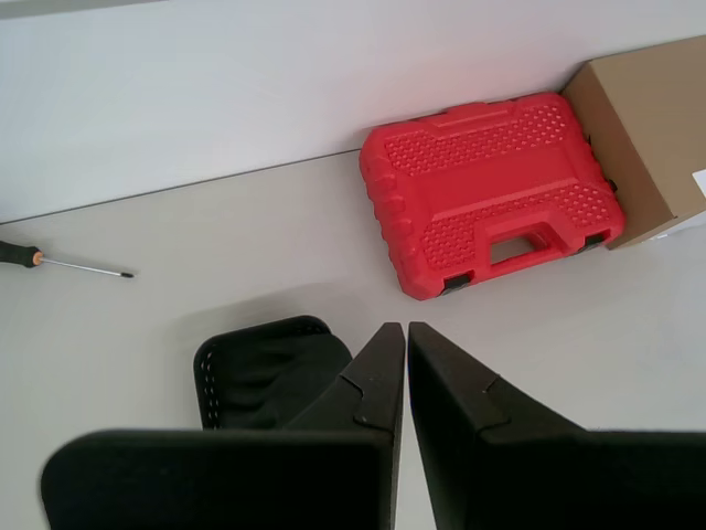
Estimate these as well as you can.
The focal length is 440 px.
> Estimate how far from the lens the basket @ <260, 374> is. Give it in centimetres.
41.4 centimetres.
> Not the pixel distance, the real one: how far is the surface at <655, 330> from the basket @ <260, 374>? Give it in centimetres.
46.1 centimetres.
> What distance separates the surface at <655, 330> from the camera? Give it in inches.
20.2 inches.
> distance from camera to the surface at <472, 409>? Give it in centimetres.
6.2 centimetres.
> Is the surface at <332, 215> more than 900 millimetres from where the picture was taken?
No.
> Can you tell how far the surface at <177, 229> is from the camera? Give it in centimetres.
48.9 centimetres.
